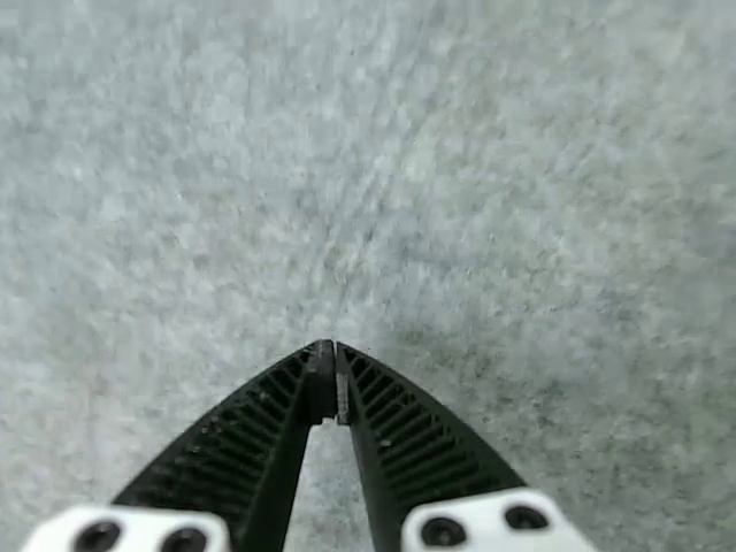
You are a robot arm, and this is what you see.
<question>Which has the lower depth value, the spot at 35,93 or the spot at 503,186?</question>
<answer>The spot at 503,186 is closest.</answer>
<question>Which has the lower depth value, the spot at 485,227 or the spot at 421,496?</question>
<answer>The spot at 421,496 is closest.</answer>
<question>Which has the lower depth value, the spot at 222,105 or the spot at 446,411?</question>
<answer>The spot at 446,411 is closest.</answer>
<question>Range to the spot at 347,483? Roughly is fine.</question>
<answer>Depth: 144 mm.</answer>
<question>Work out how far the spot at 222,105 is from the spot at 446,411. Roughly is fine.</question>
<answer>About 112 mm, straight-line.</answer>
